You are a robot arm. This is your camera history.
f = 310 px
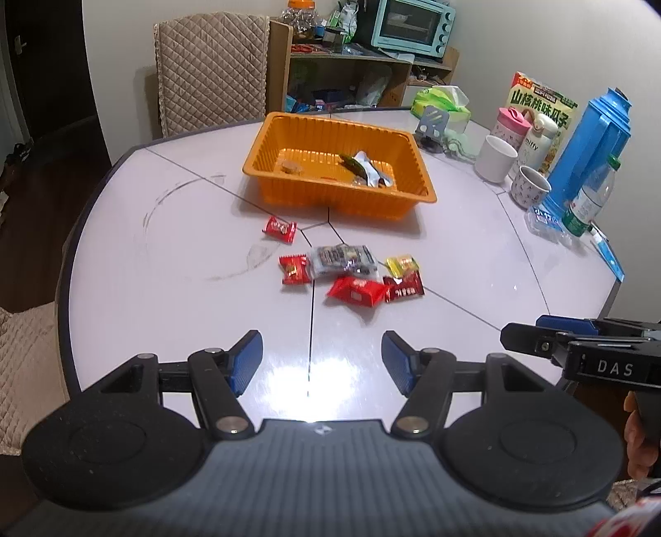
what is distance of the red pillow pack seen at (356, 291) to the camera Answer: Roughly 34.6 cm.
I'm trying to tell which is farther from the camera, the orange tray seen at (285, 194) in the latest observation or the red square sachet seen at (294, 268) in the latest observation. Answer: The orange tray.
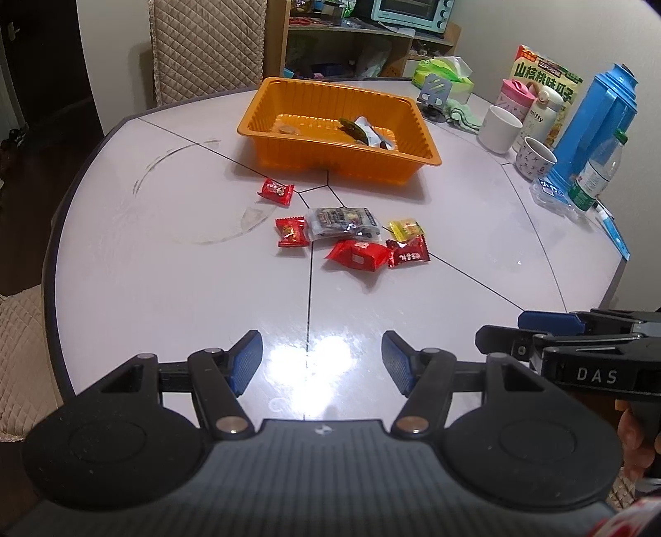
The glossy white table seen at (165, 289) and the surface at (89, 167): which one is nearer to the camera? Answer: The glossy white table seen at (165, 289).
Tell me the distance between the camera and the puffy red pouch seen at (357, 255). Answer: Roughly 32.3 cm.
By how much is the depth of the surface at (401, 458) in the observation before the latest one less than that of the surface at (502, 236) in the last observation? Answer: 37.2 cm.
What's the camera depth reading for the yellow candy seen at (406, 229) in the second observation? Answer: Roughly 37.7 cm.
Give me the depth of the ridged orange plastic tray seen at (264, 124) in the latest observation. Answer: Roughly 44.4 cm.
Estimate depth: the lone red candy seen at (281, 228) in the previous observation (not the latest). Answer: Roughly 40.8 cm.
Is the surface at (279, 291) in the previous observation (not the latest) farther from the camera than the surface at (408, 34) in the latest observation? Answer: No.
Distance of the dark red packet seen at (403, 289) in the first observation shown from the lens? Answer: Roughly 37.7 cm.
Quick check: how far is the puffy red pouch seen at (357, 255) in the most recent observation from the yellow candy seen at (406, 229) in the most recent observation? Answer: Roughly 9.4 cm.
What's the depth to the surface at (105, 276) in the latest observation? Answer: Roughly 29.2 cm.
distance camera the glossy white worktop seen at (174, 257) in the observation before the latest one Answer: Roughly 37.5 cm.
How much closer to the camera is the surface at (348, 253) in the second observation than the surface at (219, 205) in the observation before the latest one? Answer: 11.8 cm.
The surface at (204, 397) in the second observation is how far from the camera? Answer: Roughly 6.9 cm.
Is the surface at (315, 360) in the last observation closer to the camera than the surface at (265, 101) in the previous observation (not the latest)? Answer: Yes.
